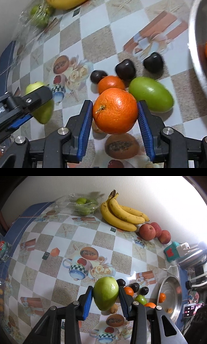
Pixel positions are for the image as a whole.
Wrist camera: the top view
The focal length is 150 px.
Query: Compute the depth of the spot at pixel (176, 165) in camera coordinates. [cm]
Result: 5.1 centimetres
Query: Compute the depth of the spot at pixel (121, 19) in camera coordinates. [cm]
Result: 22.3 centimetres
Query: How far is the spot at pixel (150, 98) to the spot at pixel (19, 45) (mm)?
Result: 528 millimetres
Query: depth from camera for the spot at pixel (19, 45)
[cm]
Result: 47.9 centimetres
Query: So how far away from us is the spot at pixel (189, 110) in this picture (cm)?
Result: 14.5 centimetres
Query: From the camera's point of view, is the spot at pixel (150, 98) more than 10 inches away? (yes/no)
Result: no
